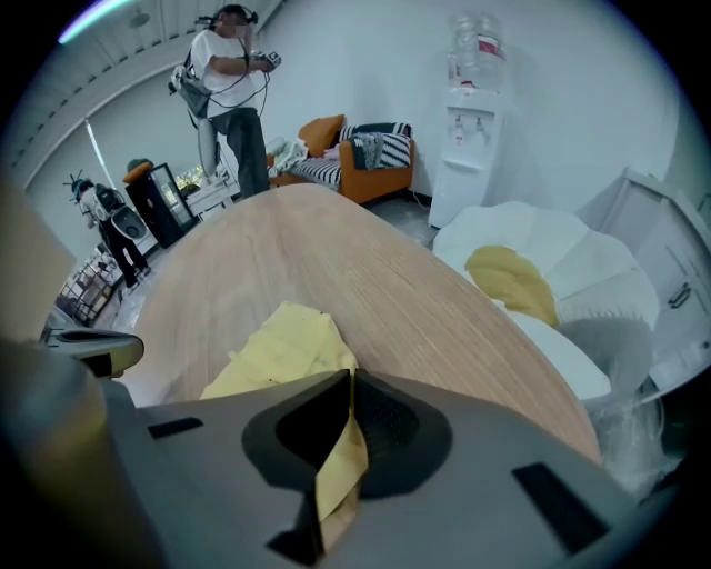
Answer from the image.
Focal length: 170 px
(1) Determine the distance from the crumpled yellow cloth at (284, 346) to the spot at pixel (374, 268). Reply in plain English.
Solution: Around 121 mm, point to point.
(2) Which lies at a shorter distance from the camera: the spot at pixel (470, 273) or the crumpled yellow cloth at (284, 346)? Reply in plain English.
Solution: It's the crumpled yellow cloth at (284, 346).
(3) What depth does the camera see the spot at pixel (290, 252) at? Reply in plain English.
Solution: That's 224 mm.
